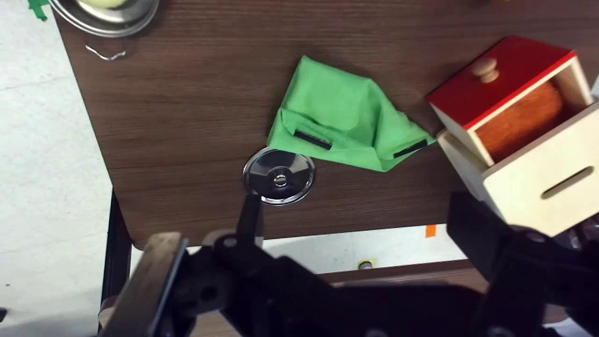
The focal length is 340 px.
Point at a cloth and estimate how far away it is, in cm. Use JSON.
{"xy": [344, 107], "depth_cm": 39.6}
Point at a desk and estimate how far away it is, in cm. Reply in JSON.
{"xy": [196, 116], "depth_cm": 40.2}
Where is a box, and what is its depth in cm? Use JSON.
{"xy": [529, 187], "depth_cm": 36.4}
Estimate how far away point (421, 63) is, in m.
0.40
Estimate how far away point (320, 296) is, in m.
0.09
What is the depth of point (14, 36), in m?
0.93
